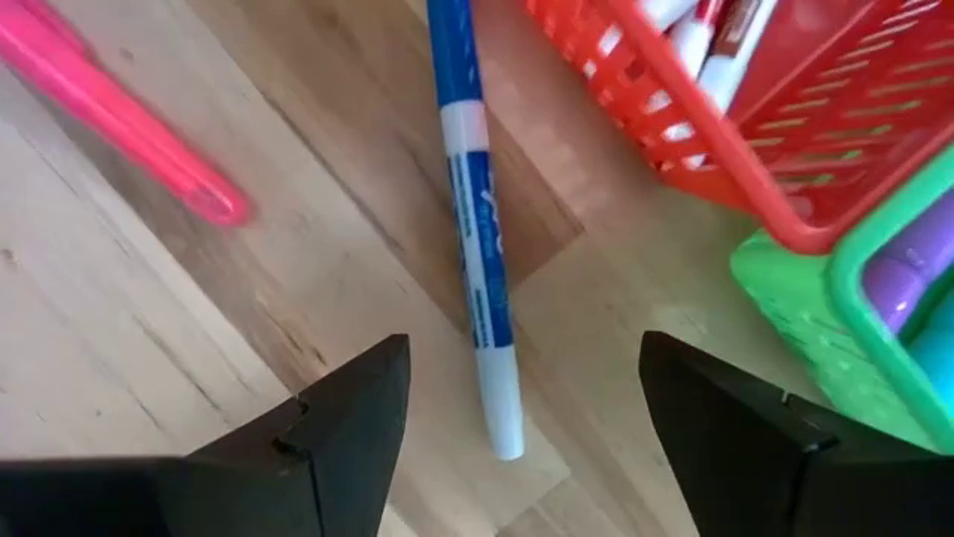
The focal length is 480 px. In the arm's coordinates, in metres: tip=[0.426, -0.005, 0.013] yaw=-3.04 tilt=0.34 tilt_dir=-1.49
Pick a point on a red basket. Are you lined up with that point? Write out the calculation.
Red basket: pixel (701, 103)
Going straight down, the gripper lands at: (524, 335)
Gap right in the picture ≈ 0.021 m
Gap up in the picture ≈ 0.043 m
Picture right, in the arm's axes = (cos(yaw), sin(yaw)) = (cos(-3.04), sin(-3.04)) = (-0.995, -0.101)
Picture up, in the arm's axes = (-sin(yaw), cos(yaw)) = (0.101, -0.995)
Move = gap right × picture right + gap up × picture up = 0.021 × (-0.995, -0.101) + 0.043 × (0.101, -0.995) = (-0.017, -0.045) m
Target = tip + move = (0.426, -0.005) + (-0.017, -0.045) = (0.409, -0.050) m
Distance to move = √((-0.017)² + (-0.045)²) = 0.048 m
Lined up (within 0.02 m)? 0.048 ≥ 0.02, so no
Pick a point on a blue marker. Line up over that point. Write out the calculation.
Blue marker: pixel (476, 255)
Going straight down, the gripper lands at: (524, 335)
Gap right in the picture ≈ -0.013 m
Gap up in the picture ≈ 0.020 m
Picture right, in the arm's axes = (cos(yaw), sin(yaw)) = (cos(-3.04), sin(-3.04)) = (-0.995, -0.101)
Picture up, in the arm's axes = (-sin(yaw), cos(yaw)) = (0.101, -0.995)
Move = gap right × picture right + gap up × picture up = -0.013 × (-0.995, -0.101) + 0.020 × (0.101, -0.995) = (0.015, -0.019) m
Target = tip + move = (0.426, -0.005) + (0.015, -0.019) = (0.441, -0.024) m
Distance to move = √(0.015² + (-0.019)²) = 0.024 m
Lined up already (within 0.02 m)? 0.024 ≥ 0.02, so no
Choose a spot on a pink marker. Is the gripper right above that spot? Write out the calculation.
Pink marker: pixel (121, 111)
Going straight down, the gripper lands at: (524, 335)
Gap right in the picture ≈ -0.096 m
Gap up in the picture ≈ 0.054 m
Picture right, in the arm's axes = (cos(yaw), sin(yaw)) = (cos(-3.04), sin(-3.04)) = (-0.995, -0.101)
Picture up, in the arm's axes = (-sin(yaw), cos(yaw)) = (0.101, -0.995)
Move = gap right × picture right + gap up × picture up = -0.096 × (-0.995, -0.101) + 0.054 × (0.101, -0.995) = (0.101, -0.044) m
Target = tip + move = (0.426, -0.005) + (0.101, -0.044) = (0.527, -0.049) m
Distance to move = √(0.101² + (-0.044)²) = 0.110 m
Lined up (within 0.02 m)? 0.110 ≥ 0.02, so no
